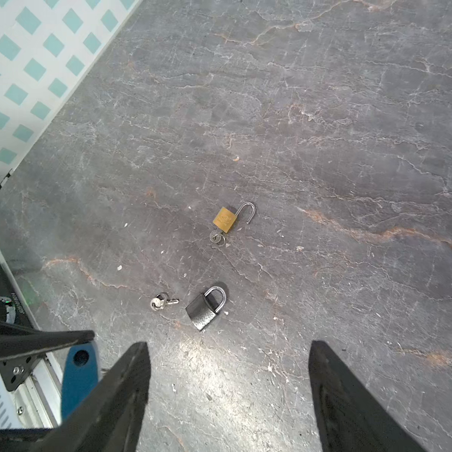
To grasp the dark padlock seen at (201, 313), the jaws have to slide left.
Moving straight along its axis, the tool tip reaches the level of the dark padlock seen at (201, 313) after 0.158 m.
The sideways correction needed to align the end effector with the brass padlock seen at (224, 220) is 0.003 m left.
